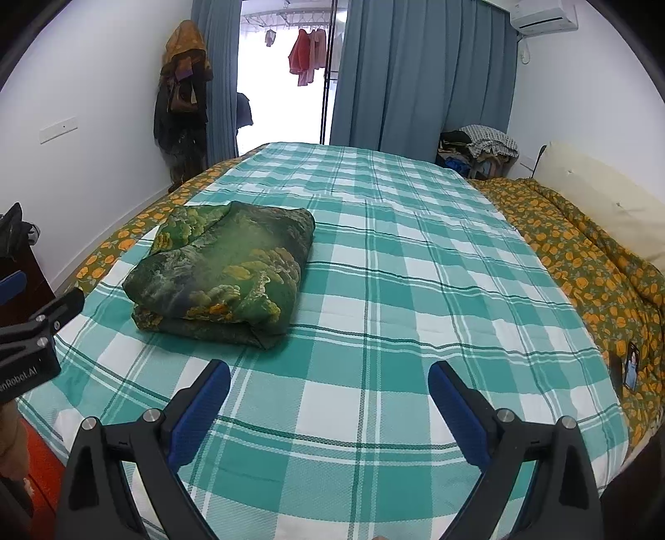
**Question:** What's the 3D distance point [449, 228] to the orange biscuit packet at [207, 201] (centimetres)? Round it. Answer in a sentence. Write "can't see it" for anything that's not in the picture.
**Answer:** can't see it

**Question:** the depth at point [432, 117] (centimetres)? Round it. Answer in a sentence.
**Answer:** Along the camera's viewing axis, point [432, 117] is 175cm out.

